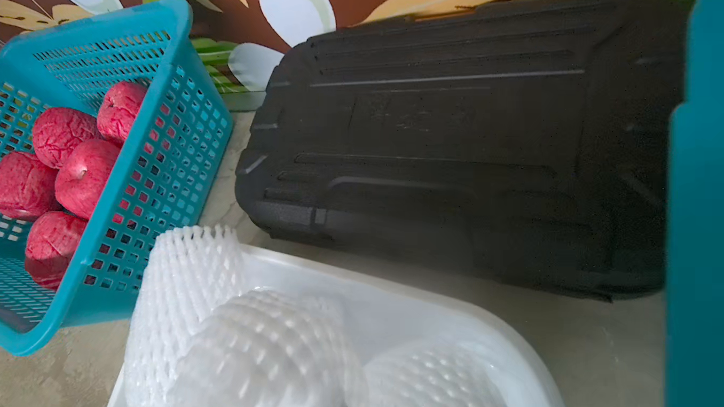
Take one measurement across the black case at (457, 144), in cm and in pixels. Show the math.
Real span ≈ 13.8 cm
Endpoints: (445, 267), (472, 12)
Apparent span = √((472 − 445)² + (267 − 12)²) = 256 px
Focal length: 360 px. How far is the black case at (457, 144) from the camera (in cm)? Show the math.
Depth = focal length × real span / apparent span = 360 × 13.8 / 256 = 19.4 cm
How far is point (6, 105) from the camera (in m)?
0.44
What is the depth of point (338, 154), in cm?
21.4
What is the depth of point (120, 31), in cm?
32.9
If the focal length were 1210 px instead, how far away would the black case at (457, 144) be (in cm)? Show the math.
Depth = focal length × real span / apparent span = 1210 × 13.8 / 256 = 65.2 cm
